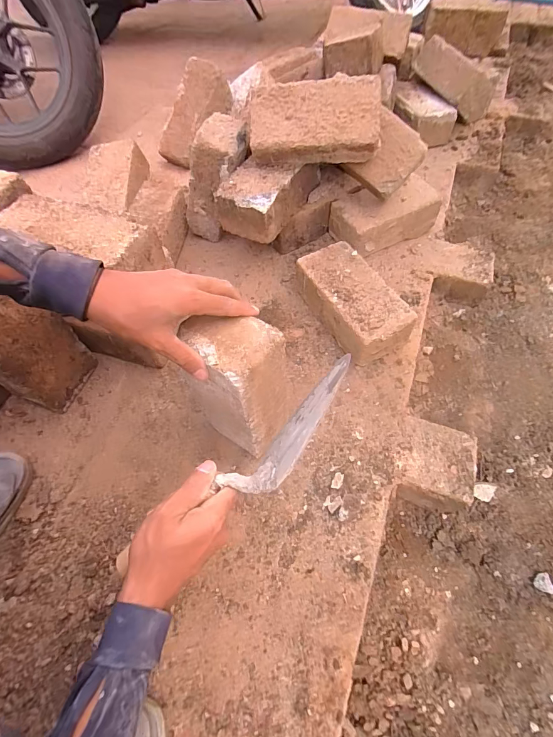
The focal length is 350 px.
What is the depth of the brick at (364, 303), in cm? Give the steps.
Edges: (309, 253), (395, 348)
Real span: about 22.3 cm
Span in the image = sqrt((395 - 309)^2 + (348 - 253)^2) = 128 px
Depth = focal length * real span / span in the image = 350 * 22.3 / 128 = 61.0 cm
